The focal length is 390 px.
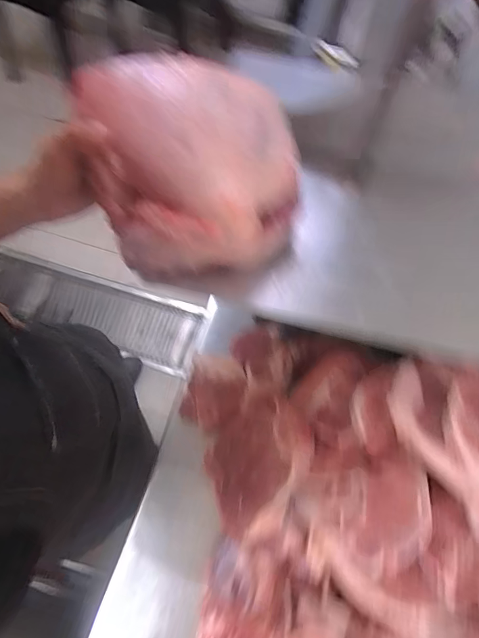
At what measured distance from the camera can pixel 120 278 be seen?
180.3 centimetres

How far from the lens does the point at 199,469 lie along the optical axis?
2.220 feet

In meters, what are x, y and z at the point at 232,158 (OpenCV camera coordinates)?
(-0.006, -0.139, 0.336)

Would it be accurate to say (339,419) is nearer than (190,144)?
No

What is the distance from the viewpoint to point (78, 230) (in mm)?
1829

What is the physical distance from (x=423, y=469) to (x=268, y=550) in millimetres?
258

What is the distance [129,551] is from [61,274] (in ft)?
4.916

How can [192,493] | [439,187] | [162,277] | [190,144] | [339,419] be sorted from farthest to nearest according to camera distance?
1. [192,493]
2. [339,419]
3. [439,187]
4. [162,277]
5. [190,144]

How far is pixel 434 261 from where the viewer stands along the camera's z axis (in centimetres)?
47.0

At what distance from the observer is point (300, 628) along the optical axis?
0.538 metres

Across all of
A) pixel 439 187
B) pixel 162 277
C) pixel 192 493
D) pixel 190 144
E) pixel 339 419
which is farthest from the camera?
pixel 192 493

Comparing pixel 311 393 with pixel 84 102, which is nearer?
pixel 84 102

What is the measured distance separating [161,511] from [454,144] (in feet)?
2.268

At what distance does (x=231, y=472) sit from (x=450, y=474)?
1.016 ft

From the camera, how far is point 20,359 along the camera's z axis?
0.337 meters

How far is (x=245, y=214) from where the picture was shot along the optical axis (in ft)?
1.149

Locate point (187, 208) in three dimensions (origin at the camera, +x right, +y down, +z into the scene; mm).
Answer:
(-45, -96, 339)

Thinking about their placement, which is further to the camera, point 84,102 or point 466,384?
point 466,384

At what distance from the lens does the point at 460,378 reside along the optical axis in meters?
0.447

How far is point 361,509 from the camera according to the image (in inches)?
19.08

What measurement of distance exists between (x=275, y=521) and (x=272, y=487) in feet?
0.167

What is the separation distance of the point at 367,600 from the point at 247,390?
12.45 inches

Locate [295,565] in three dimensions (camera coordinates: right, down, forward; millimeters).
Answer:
(81, 353, 557)
